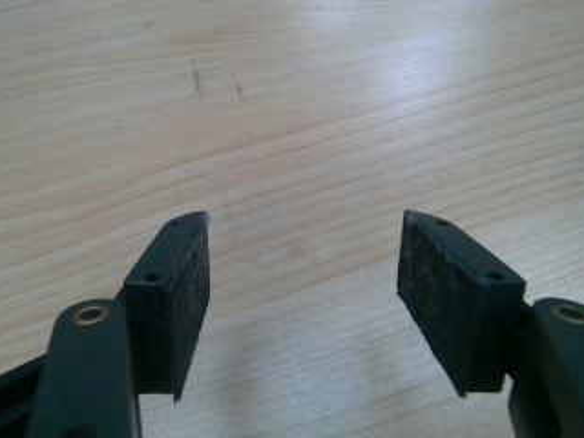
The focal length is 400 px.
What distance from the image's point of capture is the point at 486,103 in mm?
193

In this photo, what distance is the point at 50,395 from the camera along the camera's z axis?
0.049m

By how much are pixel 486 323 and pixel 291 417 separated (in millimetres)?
68

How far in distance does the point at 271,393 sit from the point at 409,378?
0.042 meters

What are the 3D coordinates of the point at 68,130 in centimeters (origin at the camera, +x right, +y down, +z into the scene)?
(-11.5, -4.6, 19.5)

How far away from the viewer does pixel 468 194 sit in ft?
0.531

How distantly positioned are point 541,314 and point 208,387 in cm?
9.3

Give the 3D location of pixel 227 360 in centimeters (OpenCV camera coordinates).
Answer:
(-2.1, 4.6, 12.6)

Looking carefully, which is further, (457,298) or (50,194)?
(50,194)

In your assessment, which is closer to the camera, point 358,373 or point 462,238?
point 462,238

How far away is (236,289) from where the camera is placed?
141mm

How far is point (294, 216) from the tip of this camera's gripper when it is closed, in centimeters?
4.6

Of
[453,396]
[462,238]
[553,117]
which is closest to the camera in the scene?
[462,238]

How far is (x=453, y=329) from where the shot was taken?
82 millimetres

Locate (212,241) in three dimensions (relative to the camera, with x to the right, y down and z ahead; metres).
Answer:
(-0.031, 0.009, 0.153)

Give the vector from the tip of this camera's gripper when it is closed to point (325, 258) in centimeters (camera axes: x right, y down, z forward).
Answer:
(1.0, 0.7, 3.3)

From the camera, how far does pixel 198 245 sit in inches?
3.61

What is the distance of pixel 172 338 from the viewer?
0.071 metres

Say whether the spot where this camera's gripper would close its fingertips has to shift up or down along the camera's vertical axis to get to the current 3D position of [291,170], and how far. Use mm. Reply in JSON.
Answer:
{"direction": "up", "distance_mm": 28}

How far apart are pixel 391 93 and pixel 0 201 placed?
0.628ft

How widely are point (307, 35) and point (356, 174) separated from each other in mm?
112

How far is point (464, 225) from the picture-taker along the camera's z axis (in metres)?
0.154

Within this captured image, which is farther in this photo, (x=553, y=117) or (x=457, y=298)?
(x=553, y=117)

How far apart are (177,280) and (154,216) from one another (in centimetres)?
9.6

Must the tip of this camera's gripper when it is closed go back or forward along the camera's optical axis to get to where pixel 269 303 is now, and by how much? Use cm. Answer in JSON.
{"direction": "forward", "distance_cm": 2.3}

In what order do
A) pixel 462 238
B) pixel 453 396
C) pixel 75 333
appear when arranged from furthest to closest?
pixel 453 396 → pixel 462 238 → pixel 75 333

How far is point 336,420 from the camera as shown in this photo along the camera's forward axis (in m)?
0.115
